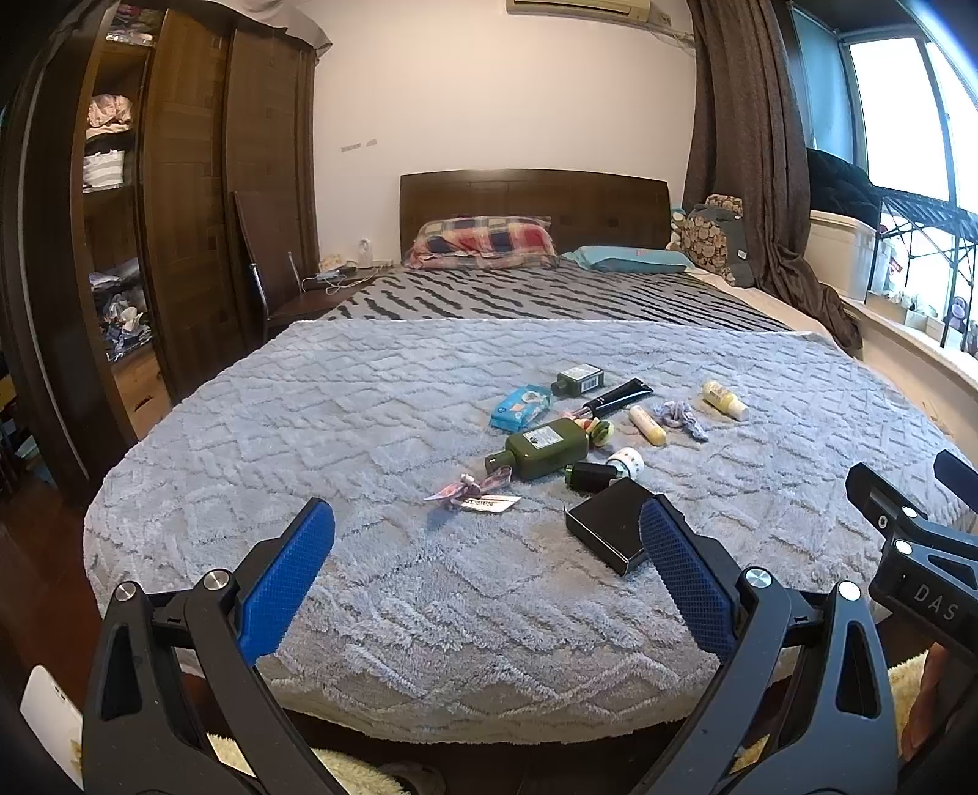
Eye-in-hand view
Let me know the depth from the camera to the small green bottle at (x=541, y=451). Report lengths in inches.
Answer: Depth: 14.0 in.
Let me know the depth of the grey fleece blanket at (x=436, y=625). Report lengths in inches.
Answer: Depth: 8.8 in.
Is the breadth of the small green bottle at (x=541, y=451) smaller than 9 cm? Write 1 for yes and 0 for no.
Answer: 1
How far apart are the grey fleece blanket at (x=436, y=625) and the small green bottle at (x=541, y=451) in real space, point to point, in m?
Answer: Close to 0.190 m.
